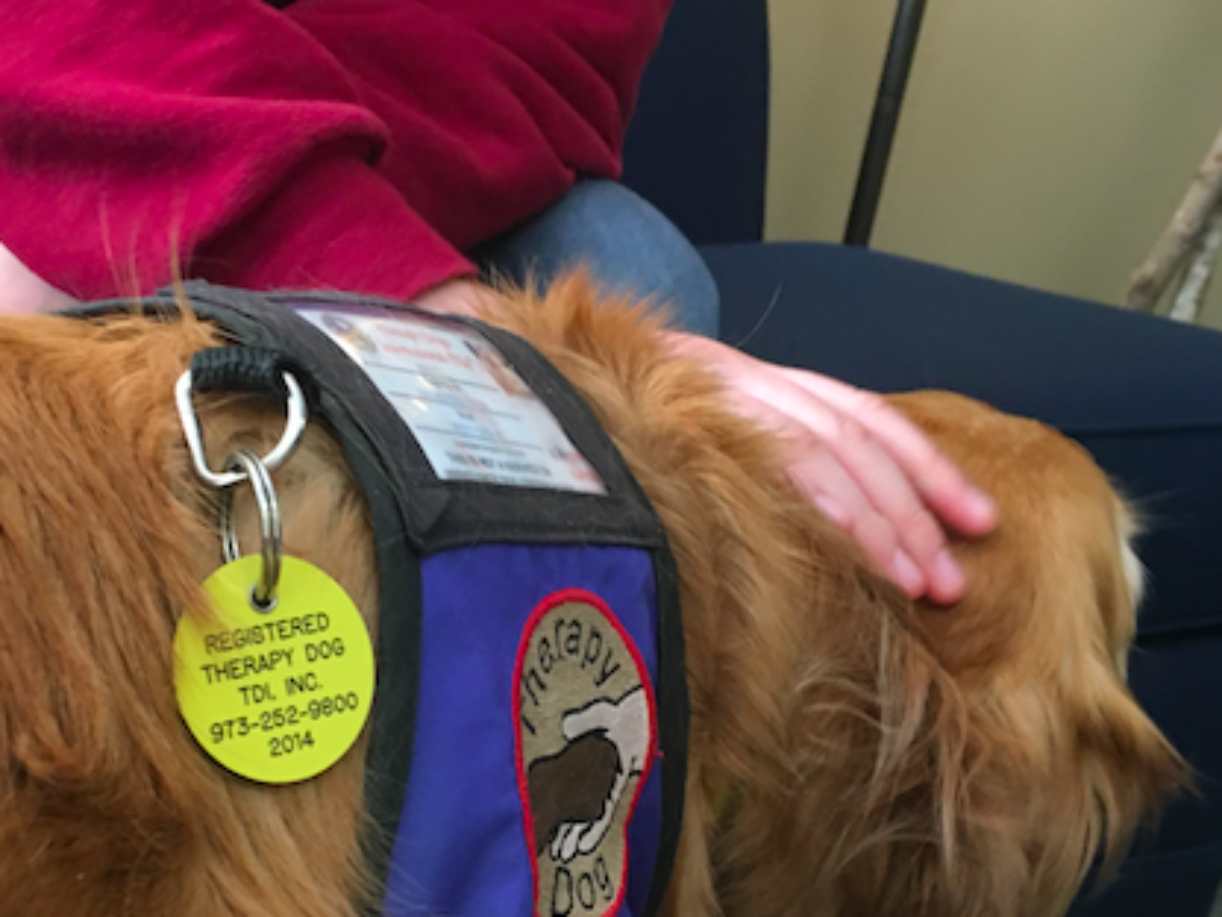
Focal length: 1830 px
breadth of the round id tag located at (x=274, y=674) (cm) = 3.2
estimated depth of the round id tag located at (x=274, y=674) (cm) = 30.0
